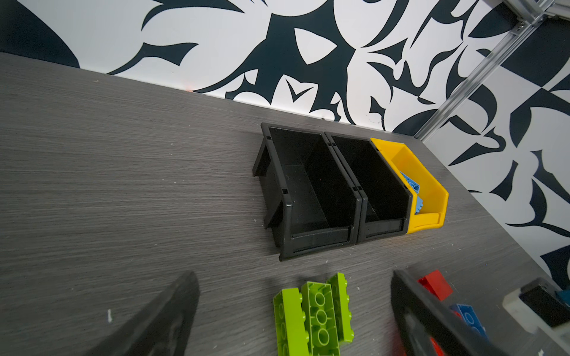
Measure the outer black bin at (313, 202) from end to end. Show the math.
Real size ≈ 18.0 cm
Endpoints: (294, 128), (321, 249)
Size in pixels = √((321 - 294)² + (249 - 128)²) = 124 px
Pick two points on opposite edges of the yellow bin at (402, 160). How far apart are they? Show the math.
Real size ≈ 18.4 cm
Endpoints: (400, 143), (433, 228)
Size in pixels = √((433 - 400)² + (228 - 143)²) = 91 px
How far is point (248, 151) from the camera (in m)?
0.38
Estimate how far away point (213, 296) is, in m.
0.21
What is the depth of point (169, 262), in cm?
21.4
